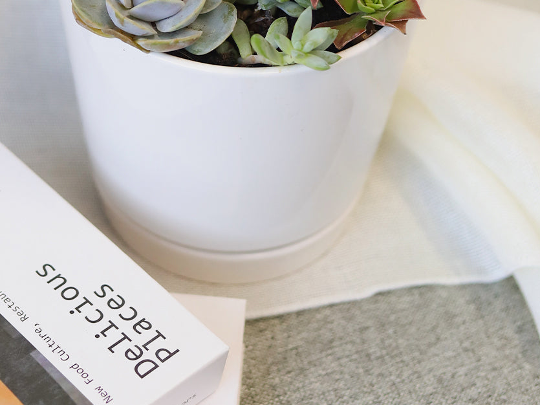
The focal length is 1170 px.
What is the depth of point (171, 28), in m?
0.53
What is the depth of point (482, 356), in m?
0.65
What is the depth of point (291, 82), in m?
0.54
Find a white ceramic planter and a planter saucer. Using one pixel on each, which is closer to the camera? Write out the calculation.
White ceramic planter: pixel (226, 147), depth: about 56.9 cm
Planter saucer: pixel (224, 260), depth: about 66.0 cm
Comparison: 56.9 < 66.0
Answer: white ceramic planter
